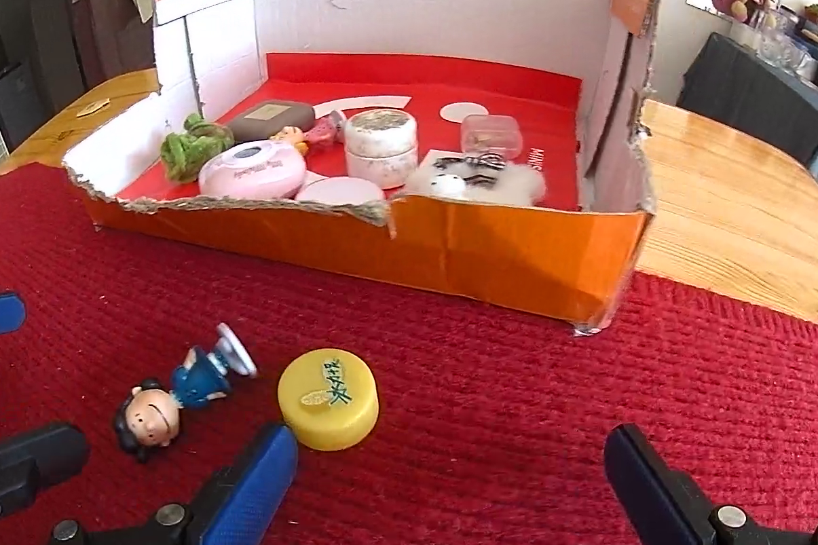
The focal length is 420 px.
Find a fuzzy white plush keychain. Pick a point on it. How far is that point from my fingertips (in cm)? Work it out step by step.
Where the fingertips would meet: pixel (451, 427), depth ~ 12.9 cm
Fuzzy white plush keychain: pixel (483, 186), depth ~ 16.6 cm
Forward = object depth - fingertip depth = 16.6 - 12.9 = 3.7 cm
Right of the fingertips ~ 1.3 cm
Down from the fingertips ~ -8.8 cm
Total distance = sqrt(forward**2 + right**2 + down**2) = sqrt(3.7**2 + 1.3**2 + (-8.8)**2) = 9.6 cm
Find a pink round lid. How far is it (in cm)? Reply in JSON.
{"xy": [268, 168], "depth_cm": 16.2}
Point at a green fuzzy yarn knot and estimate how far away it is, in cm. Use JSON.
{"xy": [189, 150], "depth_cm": 17.9}
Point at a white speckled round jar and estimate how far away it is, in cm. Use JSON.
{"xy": [381, 138], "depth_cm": 17.6}
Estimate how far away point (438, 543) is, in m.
0.100
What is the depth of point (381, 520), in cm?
10.4
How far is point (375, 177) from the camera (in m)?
0.189
